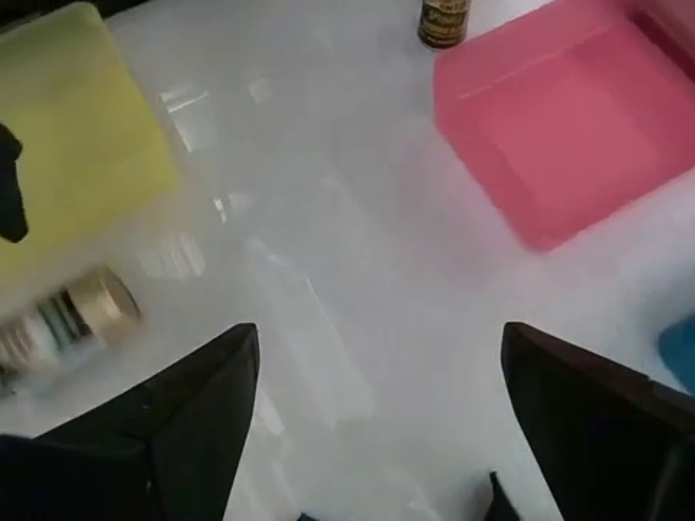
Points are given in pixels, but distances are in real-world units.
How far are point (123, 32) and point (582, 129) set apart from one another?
483 mm

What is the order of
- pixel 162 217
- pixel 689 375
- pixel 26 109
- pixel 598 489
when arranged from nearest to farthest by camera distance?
pixel 598 489 → pixel 689 375 → pixel 162 217 → pixel 26 109

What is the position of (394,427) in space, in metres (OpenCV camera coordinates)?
(0.035, 0.126, 0.354)

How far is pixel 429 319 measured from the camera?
1.255 ft

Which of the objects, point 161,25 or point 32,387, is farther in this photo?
point 161,25

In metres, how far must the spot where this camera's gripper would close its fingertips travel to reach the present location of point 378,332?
0.274

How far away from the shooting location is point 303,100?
1.522 feet

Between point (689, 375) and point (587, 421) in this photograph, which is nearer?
point (587, 421)

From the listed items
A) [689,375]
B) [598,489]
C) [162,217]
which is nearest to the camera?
[598,489]

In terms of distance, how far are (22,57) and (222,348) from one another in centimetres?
55.1

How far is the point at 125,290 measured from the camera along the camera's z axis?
0.379 meters

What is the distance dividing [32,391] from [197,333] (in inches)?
5.21

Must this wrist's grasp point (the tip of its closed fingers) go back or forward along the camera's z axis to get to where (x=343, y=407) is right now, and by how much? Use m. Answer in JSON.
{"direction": "forward", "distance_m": 0.251}

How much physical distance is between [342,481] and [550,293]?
221mm

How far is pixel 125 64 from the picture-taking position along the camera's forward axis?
485 mm

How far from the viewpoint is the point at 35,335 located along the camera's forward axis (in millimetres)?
339

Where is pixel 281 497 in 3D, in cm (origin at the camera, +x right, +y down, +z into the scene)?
(-4.8, 17.2, 33.9)

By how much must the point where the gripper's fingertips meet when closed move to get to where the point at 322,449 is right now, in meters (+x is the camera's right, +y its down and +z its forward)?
(-0.028, 0.122, 0.241)

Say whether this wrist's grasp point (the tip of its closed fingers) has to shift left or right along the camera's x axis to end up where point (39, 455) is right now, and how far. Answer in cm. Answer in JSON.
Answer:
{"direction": "left", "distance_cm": 3.5}

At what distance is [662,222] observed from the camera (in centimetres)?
40.4

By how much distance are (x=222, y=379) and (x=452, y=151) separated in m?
0.394

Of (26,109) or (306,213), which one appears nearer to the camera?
(306,213)

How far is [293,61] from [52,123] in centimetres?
24.9

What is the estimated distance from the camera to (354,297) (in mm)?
391

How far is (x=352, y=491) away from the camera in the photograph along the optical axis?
1.113 feet

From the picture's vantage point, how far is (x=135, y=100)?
46.7 cm

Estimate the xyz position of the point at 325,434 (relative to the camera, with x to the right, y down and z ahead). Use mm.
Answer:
(-17, 132, 353)
